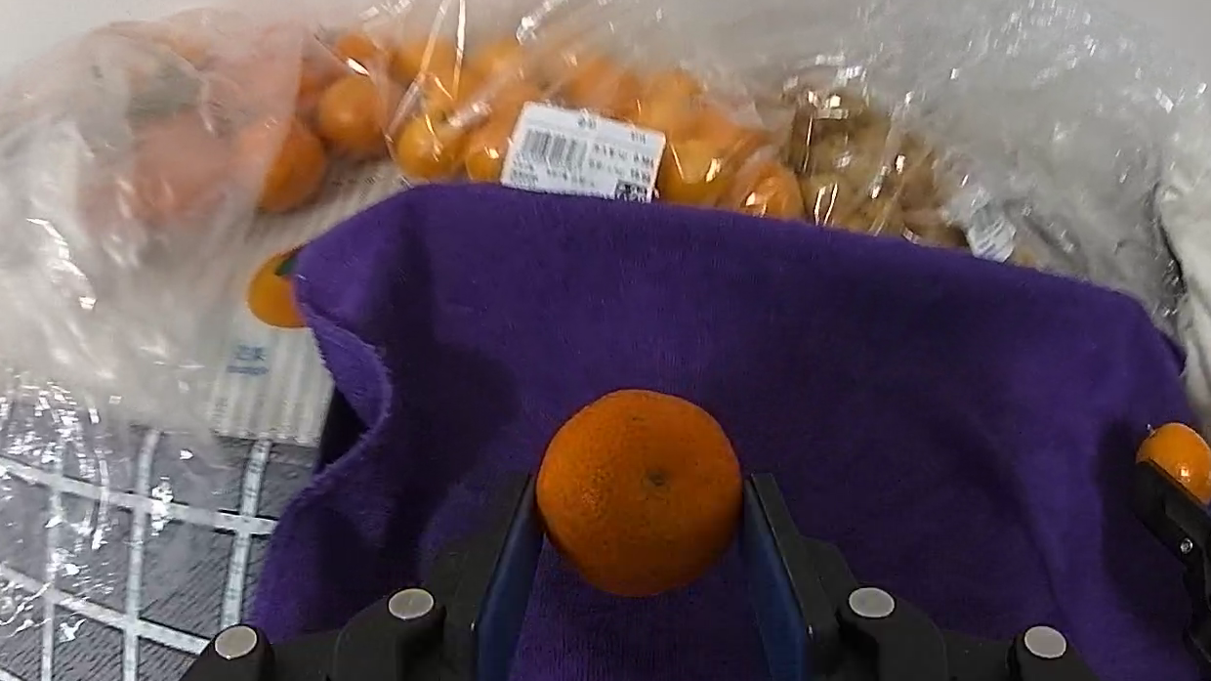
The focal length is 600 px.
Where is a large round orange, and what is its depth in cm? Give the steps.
Pixel: (640, 476)
Opposite edges: (574, 416), (710, 565)
Size in pixels = sqrt((710 - 574)^2 + (565 - 416)^2) = 202 px
True size ≈ 3.8 cm
Distance from the camera = focal length * true size / size in pixels = 600 * 3.8 / 202 = 11.3 cm
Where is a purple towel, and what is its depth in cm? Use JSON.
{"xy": [949, 418], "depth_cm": 20.0}
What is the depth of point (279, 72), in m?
0.184
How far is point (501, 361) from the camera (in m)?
0.184
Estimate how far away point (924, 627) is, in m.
0.069
